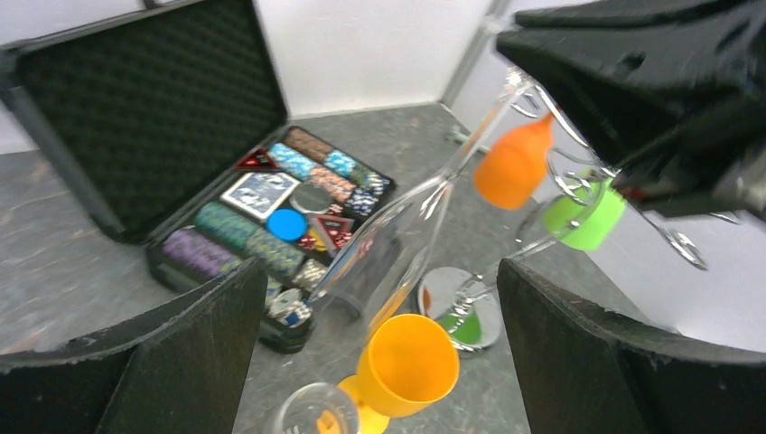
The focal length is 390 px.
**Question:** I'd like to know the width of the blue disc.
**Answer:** roughly 5 centimetres

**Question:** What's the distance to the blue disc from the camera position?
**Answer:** roughly 52 centimetres

